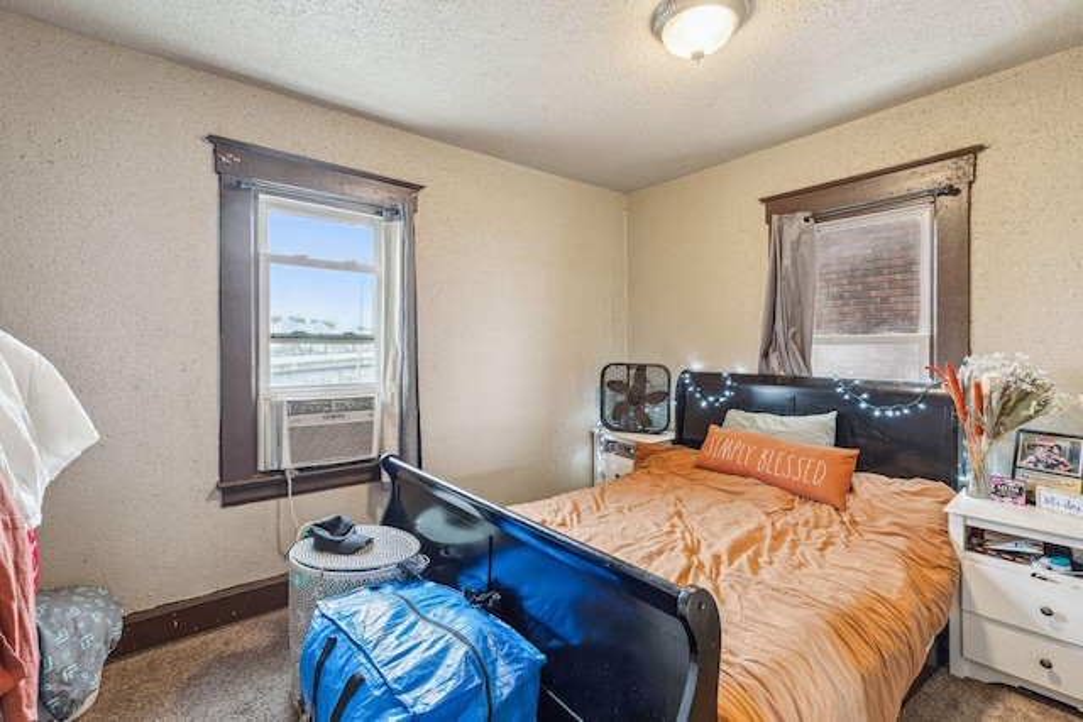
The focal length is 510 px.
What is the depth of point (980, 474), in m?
2.072
